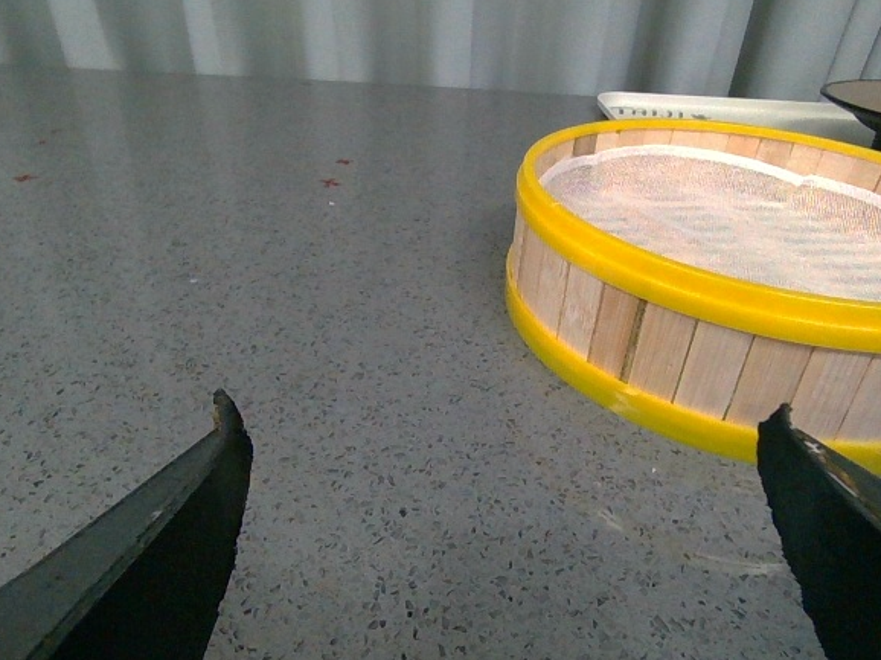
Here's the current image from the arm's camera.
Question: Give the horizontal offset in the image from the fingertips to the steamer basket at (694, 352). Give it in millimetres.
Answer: Roughly 76 mm to the right.

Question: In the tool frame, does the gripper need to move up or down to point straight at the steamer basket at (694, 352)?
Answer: You'd move down.

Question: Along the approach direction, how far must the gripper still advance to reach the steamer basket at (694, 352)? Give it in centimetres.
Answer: 9.3 cm from the fingertips.

